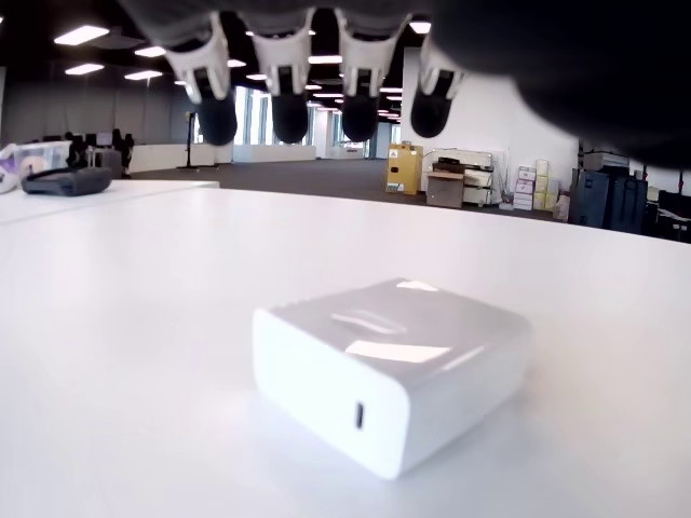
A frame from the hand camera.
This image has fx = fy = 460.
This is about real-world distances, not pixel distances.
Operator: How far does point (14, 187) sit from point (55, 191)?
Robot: Somewhere around 8.6 in.
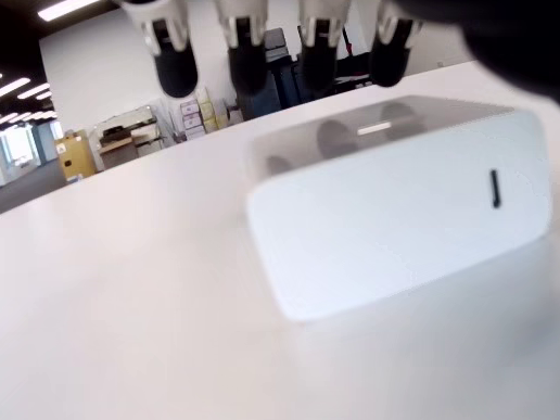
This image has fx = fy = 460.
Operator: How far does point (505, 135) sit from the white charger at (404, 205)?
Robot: Somewhere around 0.9 in.
